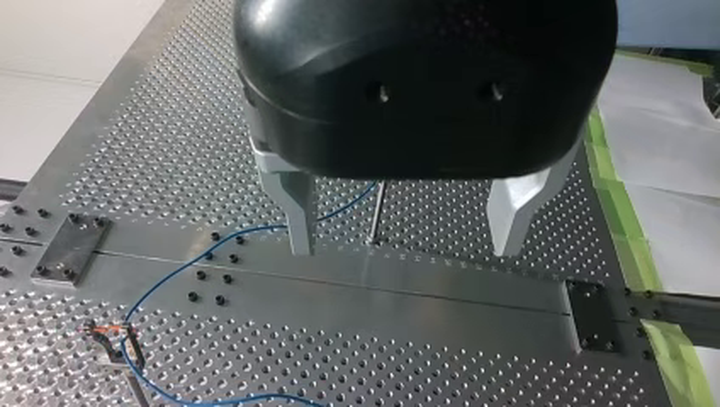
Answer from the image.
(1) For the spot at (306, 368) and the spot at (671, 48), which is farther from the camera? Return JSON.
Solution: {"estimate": "spot at (671, 48)"}
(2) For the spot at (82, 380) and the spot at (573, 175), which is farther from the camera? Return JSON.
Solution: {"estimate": "spot at (573, 175)"}
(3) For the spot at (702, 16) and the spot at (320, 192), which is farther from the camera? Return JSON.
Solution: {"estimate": "spot at (702, 16)"}
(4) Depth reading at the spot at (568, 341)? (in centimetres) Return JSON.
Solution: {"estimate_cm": 61}
